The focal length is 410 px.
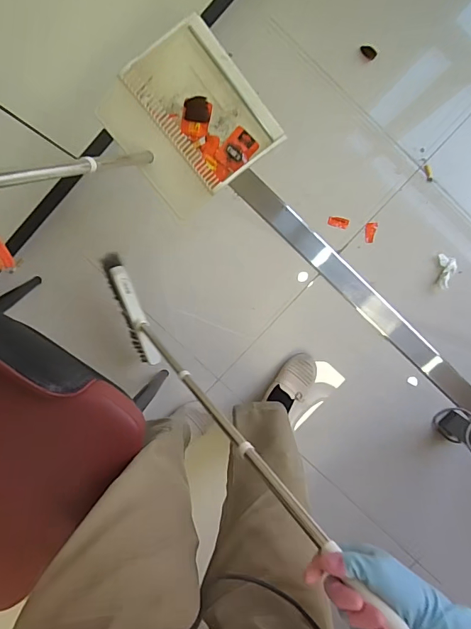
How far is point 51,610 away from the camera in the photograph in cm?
41.3

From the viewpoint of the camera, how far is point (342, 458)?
1.707m

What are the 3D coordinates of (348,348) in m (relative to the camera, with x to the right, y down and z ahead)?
(0.439, 0.131, 1.572)

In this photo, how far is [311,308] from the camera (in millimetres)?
1679

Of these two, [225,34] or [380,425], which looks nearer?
[225,34]

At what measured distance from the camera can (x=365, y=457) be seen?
159.0cm

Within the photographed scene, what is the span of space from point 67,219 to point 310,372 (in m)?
0.806

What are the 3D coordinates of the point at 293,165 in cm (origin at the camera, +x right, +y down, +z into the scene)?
(17.9, -46.3, 125.7)

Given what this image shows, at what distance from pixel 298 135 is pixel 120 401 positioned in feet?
3.198

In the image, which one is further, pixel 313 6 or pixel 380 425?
pixel 380 425

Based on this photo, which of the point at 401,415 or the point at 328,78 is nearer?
the point at 328,78

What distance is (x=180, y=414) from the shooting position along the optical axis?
1.167 meters

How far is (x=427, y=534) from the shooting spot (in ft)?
4.549

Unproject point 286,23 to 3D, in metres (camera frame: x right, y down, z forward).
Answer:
(0.142, -0.800, 1.117)

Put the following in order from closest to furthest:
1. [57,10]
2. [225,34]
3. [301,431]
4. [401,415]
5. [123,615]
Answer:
[123,615] → [57,10] → [225,34] → [401,415] → [301,431]

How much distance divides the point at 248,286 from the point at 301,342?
2.378 feet

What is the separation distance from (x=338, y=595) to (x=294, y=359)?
28.45 inches

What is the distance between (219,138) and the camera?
76.5 centimetres

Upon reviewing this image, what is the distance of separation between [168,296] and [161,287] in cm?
3.3

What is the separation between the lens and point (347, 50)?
43.58 inches

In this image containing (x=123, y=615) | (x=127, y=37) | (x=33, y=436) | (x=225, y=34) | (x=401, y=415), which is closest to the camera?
(x=123, y=615)

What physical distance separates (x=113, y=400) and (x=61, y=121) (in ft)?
2.472

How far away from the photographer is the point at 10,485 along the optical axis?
0.810m
